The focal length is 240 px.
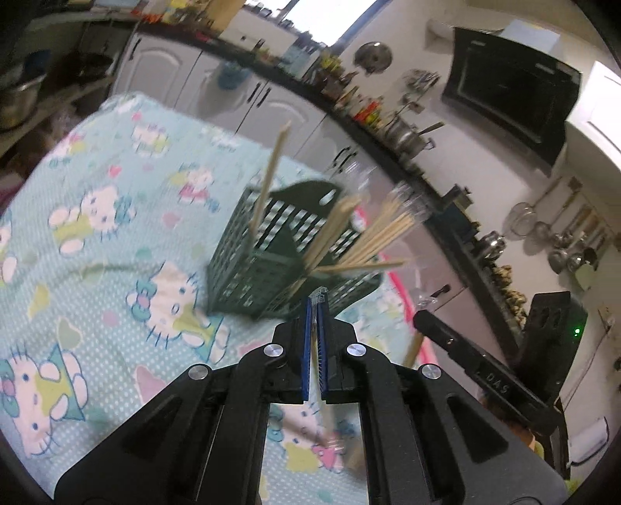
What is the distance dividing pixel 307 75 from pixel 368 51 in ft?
1.76

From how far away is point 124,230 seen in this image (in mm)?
219

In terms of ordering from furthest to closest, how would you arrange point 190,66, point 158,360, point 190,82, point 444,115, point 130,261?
point 444,115 > point 190,82 > point 190,66 > point 130,261 > point 158,360

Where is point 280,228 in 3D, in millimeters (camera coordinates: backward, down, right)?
(-268, -22, -33)

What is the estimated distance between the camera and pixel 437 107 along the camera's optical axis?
1.27 meters

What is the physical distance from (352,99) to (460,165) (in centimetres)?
98.5

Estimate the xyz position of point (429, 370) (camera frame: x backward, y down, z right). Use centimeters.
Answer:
(-6.3, 4.0, 3.9)

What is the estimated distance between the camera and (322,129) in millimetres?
1271

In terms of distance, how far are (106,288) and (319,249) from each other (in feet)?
0.70

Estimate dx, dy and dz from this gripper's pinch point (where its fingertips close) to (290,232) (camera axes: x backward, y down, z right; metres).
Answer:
(-0.122, -0.050, -0.021)

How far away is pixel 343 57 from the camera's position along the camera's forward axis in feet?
4.62

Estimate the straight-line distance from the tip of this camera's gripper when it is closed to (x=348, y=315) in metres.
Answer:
0.26

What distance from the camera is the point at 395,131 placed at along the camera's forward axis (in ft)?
3.60

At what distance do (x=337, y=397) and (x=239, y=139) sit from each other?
0.64 metres

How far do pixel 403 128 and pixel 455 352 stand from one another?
1.21 metres

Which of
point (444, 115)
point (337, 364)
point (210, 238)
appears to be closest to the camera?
point (337, 364)

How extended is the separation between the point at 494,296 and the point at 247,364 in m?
0.61

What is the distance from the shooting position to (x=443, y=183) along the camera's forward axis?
3.897 ft

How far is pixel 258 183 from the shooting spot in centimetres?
47.4

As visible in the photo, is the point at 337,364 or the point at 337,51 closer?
the point at 337,364

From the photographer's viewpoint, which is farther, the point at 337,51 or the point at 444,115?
the point at 337,51

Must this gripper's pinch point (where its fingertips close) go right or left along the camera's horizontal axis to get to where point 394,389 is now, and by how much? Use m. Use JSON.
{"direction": "right", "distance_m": 0.025}

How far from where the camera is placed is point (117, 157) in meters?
0.27

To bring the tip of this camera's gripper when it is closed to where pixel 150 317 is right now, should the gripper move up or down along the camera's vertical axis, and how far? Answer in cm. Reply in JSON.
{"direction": "down", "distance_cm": 3.3}

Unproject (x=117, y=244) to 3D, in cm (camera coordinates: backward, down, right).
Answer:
(-20.4, -0.3, -21.5)

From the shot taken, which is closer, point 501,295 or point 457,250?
point 457,250

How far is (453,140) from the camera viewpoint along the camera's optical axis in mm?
1158
